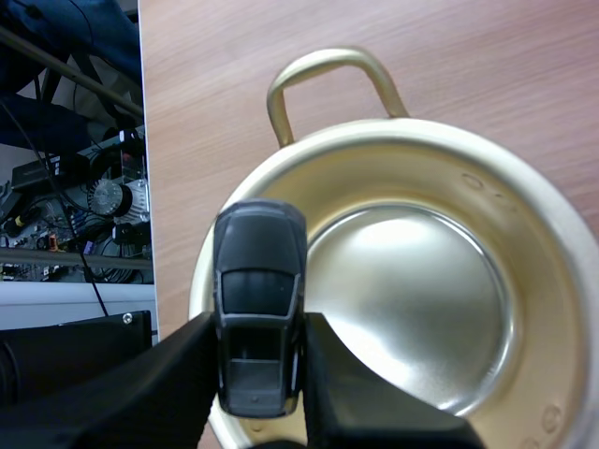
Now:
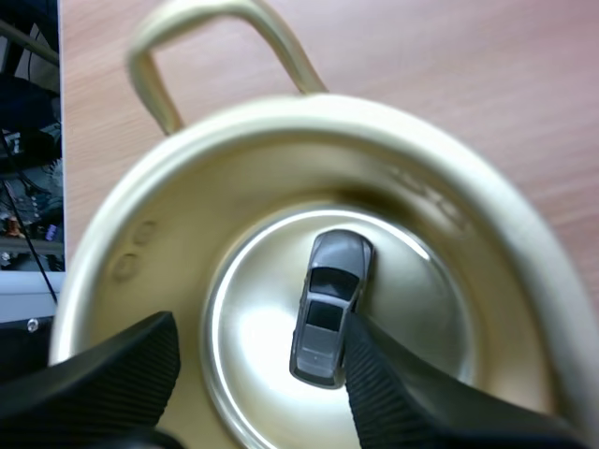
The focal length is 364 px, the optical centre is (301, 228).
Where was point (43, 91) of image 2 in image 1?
[80, 117]
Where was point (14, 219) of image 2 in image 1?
[53, 236]
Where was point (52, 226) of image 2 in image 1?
[89, 242]
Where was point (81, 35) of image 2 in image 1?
[161, 76]
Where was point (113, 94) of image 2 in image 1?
[192, 124]
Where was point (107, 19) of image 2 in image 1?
[184, 63]
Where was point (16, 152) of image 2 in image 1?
[56, 173]
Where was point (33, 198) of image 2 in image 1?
[71, 216]
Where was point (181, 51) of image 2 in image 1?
[251, 88]
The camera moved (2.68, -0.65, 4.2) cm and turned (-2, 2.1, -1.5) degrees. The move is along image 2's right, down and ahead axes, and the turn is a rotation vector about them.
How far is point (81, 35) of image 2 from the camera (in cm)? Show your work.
In image 1: (161, 76)
Lens distortion: small
Corrected for the turn = (161, 76) rotated by (2, -2.1, 1.5) degrees = (147, 55)
Shift in x = 147 - 81 = 66 px
Pixels from centre = 147 - 301 = -154 px
Depth = (focal length · move right - pixels from centre · move ahead) / shift = (364 · 2.68 - (-154) · 4.2) / 66 = (975.52 - (-646.8)) / 66 = 1622.32 / 66 = 24.6 cm
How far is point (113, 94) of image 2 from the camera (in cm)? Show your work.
In image 1: (192, 124)
Lens distortion: small
Corrected for the turn = (192, 124) rotated by (2, -2.1, 1.5) degrees = (179, 106)
Shift in x = 179 - 113 = 66 px
Pixels from centre = 179 - 301 = -122 px
Depth = (focal length · move right - pixels from centre · move ahead) / shift = (364 · 2.68 - (-122) · 4.2) / 66 = (975.52 - (-512.4)) / 66 = 1487.92 / 66 = 22.5 cm
